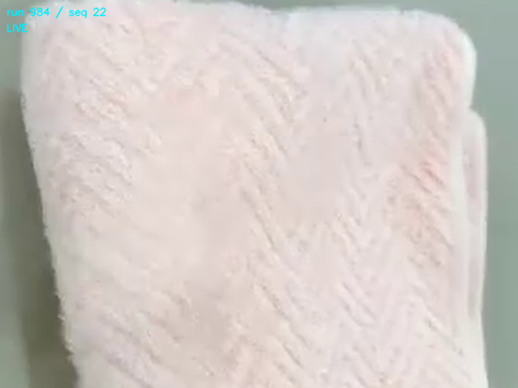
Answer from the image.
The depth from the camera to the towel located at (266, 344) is 231 mm.
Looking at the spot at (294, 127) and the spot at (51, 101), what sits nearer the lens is the spot at (51, 101).
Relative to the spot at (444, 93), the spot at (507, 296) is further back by 123 mm.
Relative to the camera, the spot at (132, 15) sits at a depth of 222 mm.
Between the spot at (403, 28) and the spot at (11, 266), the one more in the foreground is the spot at (11, 266).
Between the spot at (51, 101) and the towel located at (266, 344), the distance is 111 mm.
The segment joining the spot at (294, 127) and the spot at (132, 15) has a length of 71 mm.
